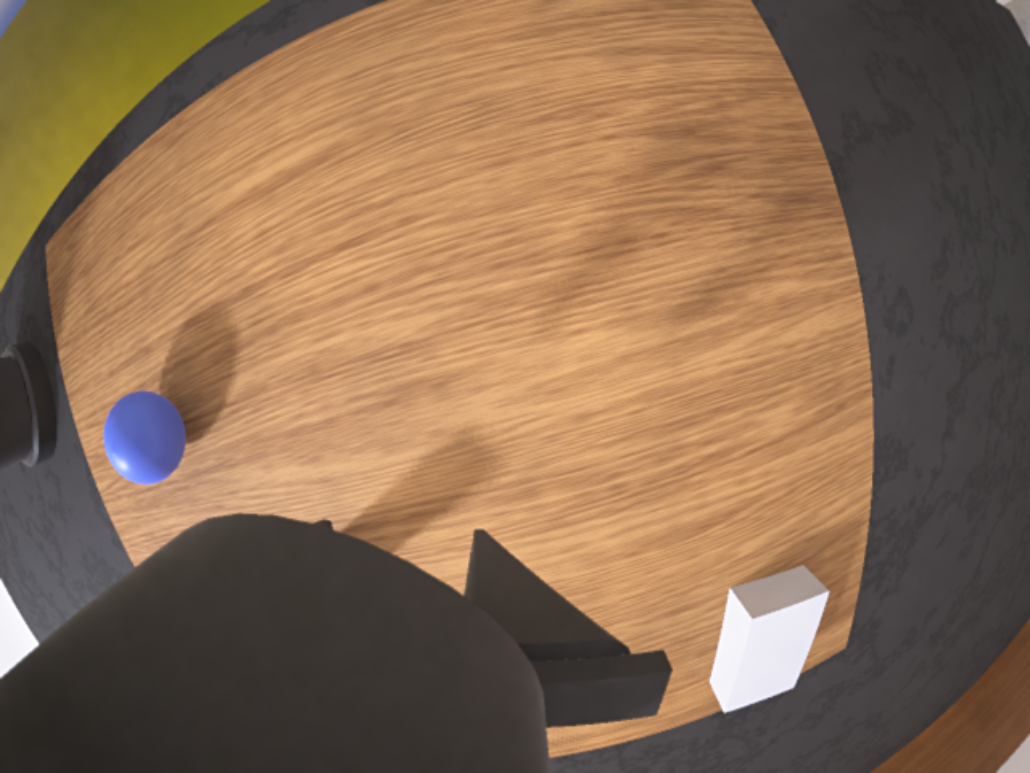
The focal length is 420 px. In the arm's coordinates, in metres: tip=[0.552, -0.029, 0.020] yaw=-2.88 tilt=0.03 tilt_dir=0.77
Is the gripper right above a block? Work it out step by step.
Block: pixel (766, 636)
Spot straight below the gripper: (435, 469)
Offset right in the image ≈ 0.152 m
Offset up in the image ≈ -0.081 m
Image right, in the arm's axes = (cos(yaw), sin(yaw)) = (cos(-2.88), sin(-2.88)) = (-0.966, -0.259)
Image up, in the arm's axes = (-sin(yaw), cos(yaw)) = (0.259, -0.966)
Move = offset right · image right + offset up · image up = 0.152 · (-0.966, -0.259) + (-0.081) · (0.259, -0.966) = (-0.168, 0.039) m
Goal = tip + move = (0.552, -0.029) + (-0.168, 0.039) = (0.384, 0.010) m
Distance to move = √((-0.168)² + 0.039²) = 0.172 m
Lined up (within 0.02 m)? 0.172 ≥ 0.02, so no
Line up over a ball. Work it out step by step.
Ball: pixel (144, 437)
Spot straight below the gripper: (435, 469)
Offset right in the image ≈ -0.121 m
Offset up in the image ≈ 0.016 m
Image right, in the arm's axes = (cos(yaw), sin(yaw)) = (cos(-2.88), sin(-2.88)) = (-0.966, -0.259)
Image up, in the arm's axes = (-sin(yaw), cos(yaw)) = (0.259, -0.966)
Move = offset right · image right + offset up · image up = -0.121 · (-0.966, -0.259) + 0.016 · (0.259, -0.966) = (0.121, 0.016) m
Goal = tip + move = (0.552, -0.029) + (0.121, 0.016) = (0.673, -0.013) m
Distance to move = √(0.121² + 0.016²) = 0.122 m
Lined up before the move (within 0.02 m)? 0.122 ≥ 0.02, so no
